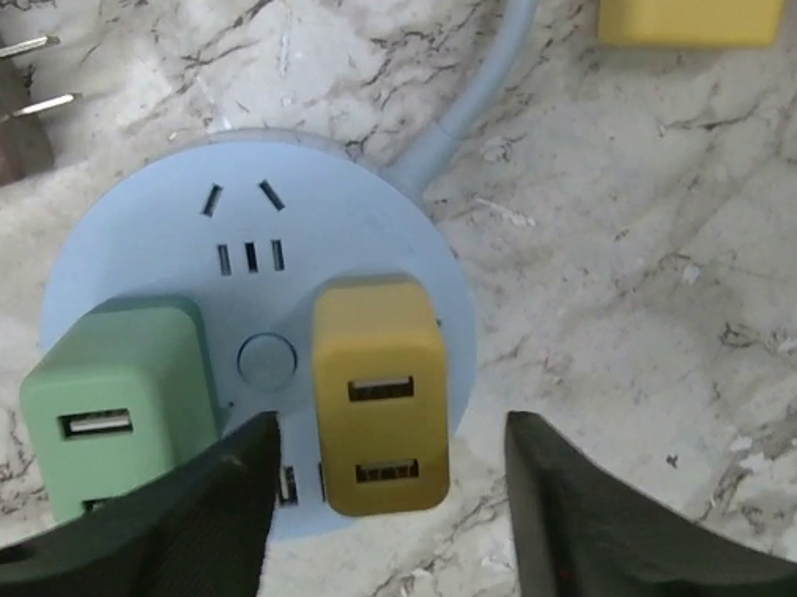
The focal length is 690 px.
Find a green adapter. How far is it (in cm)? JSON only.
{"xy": [117, 388], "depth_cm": 12.1}
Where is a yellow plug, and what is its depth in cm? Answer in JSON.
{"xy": [380, 356], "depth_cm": 12.7}
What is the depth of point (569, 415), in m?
0.222
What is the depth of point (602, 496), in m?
0.094
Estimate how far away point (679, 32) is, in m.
0.161
